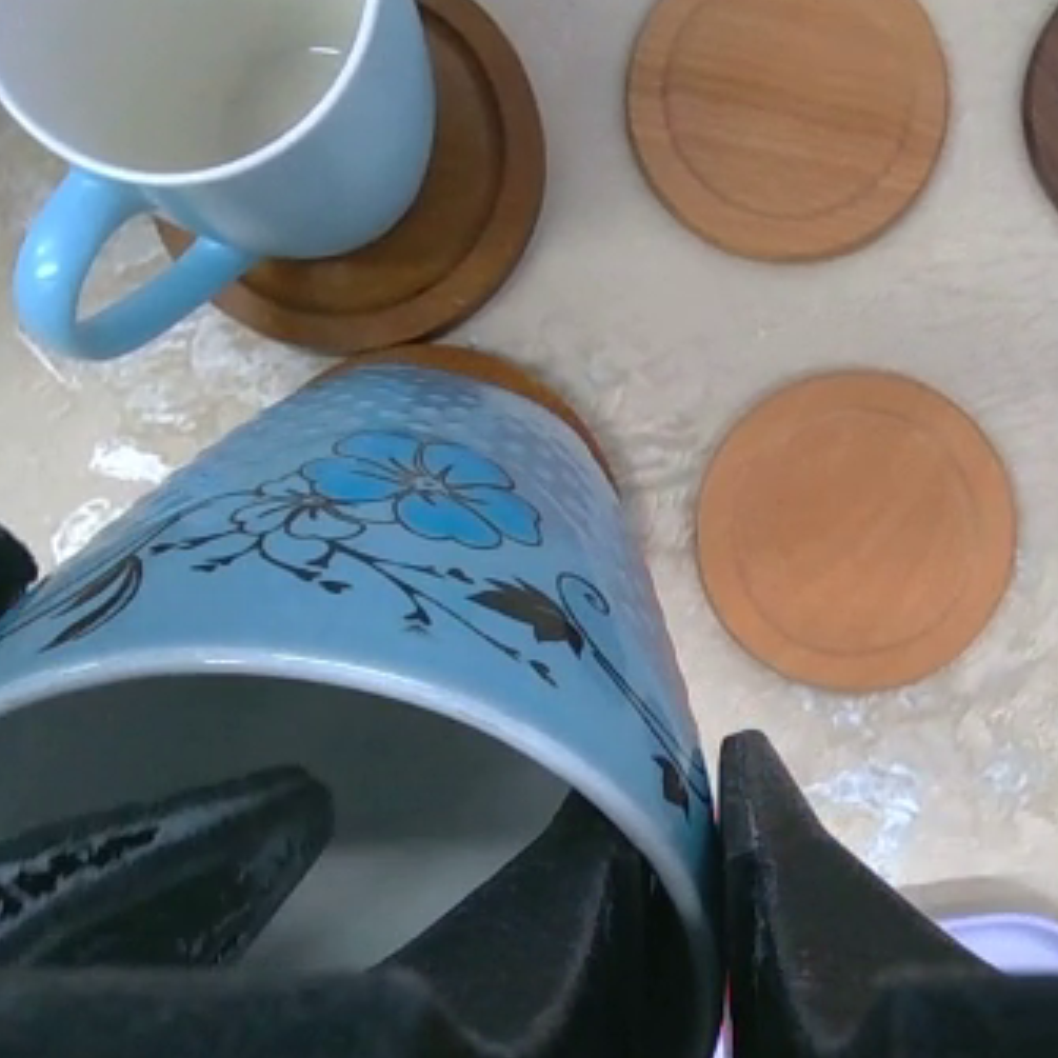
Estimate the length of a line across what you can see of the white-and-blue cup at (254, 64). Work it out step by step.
Real span ~ 8.2 cm
Edge pixels: (11, 112), (420, 32)
Span in the image = sqrt((420 - 11)**2 + (112 - 32)**2) = 417 px
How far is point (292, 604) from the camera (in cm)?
10.0
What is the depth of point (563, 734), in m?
0.10
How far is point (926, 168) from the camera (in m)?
0.34
